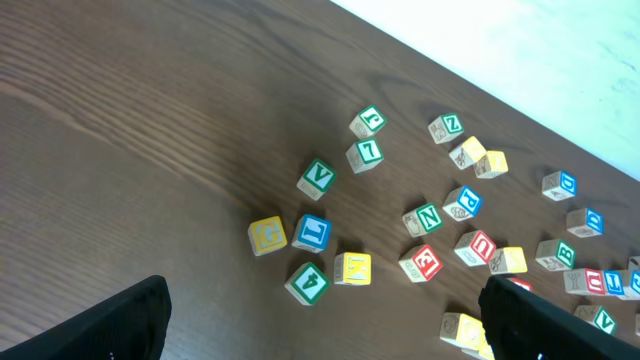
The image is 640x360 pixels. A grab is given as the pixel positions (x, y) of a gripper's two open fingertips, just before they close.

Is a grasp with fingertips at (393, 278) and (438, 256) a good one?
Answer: Yes

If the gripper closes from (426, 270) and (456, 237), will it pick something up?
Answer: No

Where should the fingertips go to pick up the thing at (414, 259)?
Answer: [[382, 257], [446, 269]]

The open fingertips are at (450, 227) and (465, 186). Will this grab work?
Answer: Yes

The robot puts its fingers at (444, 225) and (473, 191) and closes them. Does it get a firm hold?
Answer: Yes

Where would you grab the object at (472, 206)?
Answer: [[441, 185], [476, 218]]

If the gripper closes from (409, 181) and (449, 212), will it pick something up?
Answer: No

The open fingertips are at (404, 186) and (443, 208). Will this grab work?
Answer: No

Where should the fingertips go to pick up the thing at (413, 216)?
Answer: [[396, 211], [437, 232]]

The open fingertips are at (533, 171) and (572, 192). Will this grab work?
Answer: Yes

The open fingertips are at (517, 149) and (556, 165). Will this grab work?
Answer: No

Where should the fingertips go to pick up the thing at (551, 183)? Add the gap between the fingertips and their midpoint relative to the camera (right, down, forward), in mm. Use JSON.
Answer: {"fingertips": [[534, 175], [572, 199]], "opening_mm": 73, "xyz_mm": [353, 11, 491]}

